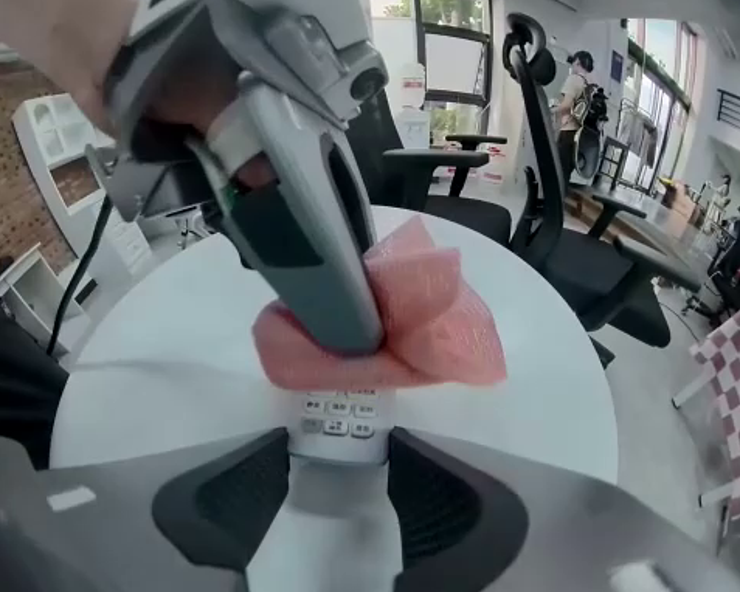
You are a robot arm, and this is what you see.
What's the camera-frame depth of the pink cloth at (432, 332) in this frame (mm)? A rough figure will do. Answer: Roughly 101 millimetres.
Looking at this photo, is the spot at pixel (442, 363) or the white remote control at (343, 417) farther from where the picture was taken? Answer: The spot at pixel (442, 363).
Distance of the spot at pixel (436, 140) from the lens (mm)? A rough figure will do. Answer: Roughly 2503 millimetres.
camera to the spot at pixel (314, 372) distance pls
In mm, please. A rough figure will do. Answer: Roughly 111 millimetres.
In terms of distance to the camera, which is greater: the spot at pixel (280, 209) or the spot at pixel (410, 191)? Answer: The spot at pixel (410, 191).
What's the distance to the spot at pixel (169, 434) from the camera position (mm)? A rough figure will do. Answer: Roughly 109 millimetres.
